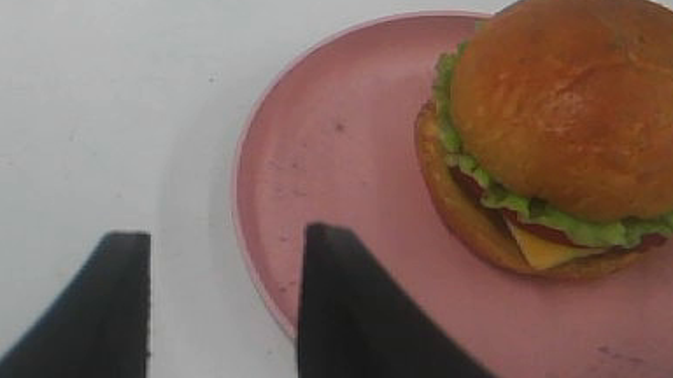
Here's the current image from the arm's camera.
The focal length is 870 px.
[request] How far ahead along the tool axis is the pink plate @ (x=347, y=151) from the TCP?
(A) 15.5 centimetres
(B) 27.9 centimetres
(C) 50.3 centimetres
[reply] B
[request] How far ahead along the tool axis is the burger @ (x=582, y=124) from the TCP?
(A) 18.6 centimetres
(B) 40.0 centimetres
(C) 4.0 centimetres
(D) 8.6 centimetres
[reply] A
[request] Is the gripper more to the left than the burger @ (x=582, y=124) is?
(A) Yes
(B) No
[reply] A
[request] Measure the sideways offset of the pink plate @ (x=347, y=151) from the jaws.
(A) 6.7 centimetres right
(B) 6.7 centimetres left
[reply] A
